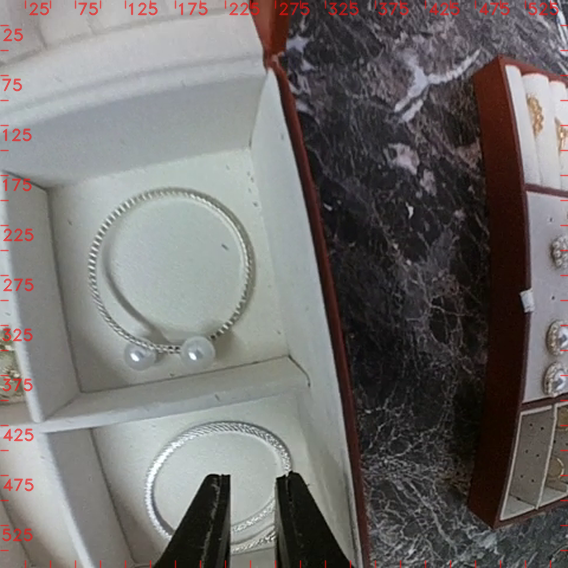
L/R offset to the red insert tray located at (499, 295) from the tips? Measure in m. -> 0.106 to the right
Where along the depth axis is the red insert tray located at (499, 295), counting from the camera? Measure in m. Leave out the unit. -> 0.152
